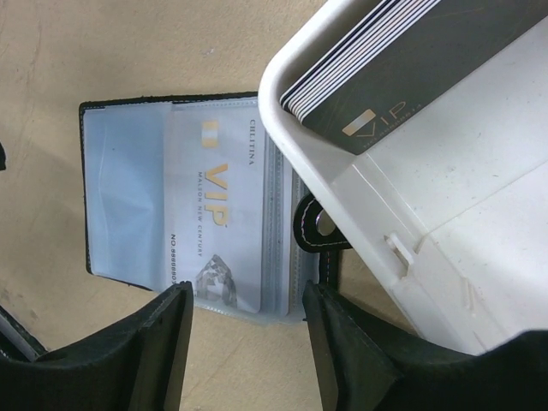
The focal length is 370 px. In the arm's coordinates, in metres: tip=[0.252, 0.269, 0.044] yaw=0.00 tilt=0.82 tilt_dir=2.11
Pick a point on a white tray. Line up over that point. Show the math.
White tray: at (468, 207)
Going straight down, the gripper lands at: (263, 293)
Error right in the image ≈ 0.076 m
Error up in the image ≈ 0.036 m
Image right, in the arm's axes = (cos(yaw), sin(yaw)) = (cos(0.00), sin(0.00)) = (1.000, 0.000)
Image up, in the arm's axes = (-sin(yaw), cos(yaw)) = (0.000, 1.000)
Move = error right · image right + error up · image up = 0.076 · (1.000, 0.000) + 0.036 · (0.000, 1.000) = (0.076, 0.036) m
New position = tip + move = (0.252, 0.269) + (0.076, 0.036) = (0.328, 0.305) m
Length of the move = √(0.076² + 0.036²) = 0.084 m
Lined up before moving (within 0.02 m)? 0.084 ≥ 0.02, so no
